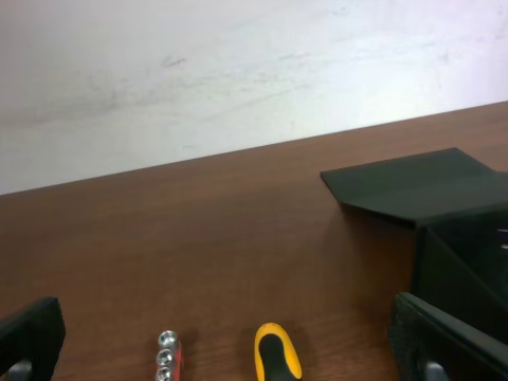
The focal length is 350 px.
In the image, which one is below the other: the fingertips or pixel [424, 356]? Pixel [424, 356].
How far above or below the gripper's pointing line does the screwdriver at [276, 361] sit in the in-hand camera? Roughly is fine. Down: 0.13 m.
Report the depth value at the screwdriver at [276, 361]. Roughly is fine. 0.23 m.
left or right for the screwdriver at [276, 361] Right.
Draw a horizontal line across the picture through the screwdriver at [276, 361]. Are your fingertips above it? Yes.
